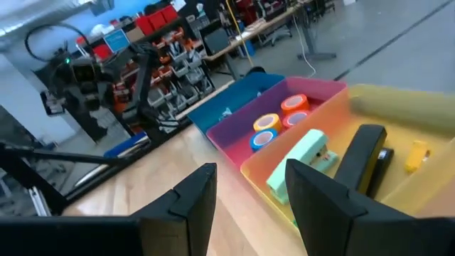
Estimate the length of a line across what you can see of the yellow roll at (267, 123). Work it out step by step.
Physical size ≈ 6.1 cm
Edge pixels: (254, 123), (280, 123)
Apparent size = 280 − 254 = 26 px
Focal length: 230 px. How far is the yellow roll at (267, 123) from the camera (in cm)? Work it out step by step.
Distance = focal length × physical size ÷ apparent size = 230 × 6.1 ÷ 26 = 54.0 cm
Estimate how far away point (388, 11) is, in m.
3.25
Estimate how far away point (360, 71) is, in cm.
225.7
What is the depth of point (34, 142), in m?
3.88
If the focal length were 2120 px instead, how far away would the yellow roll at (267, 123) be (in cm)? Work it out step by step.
Distance = focal length × physical size ÷ apparent size = 2120 × 6.1 ÷ 26 = 497.4 cm
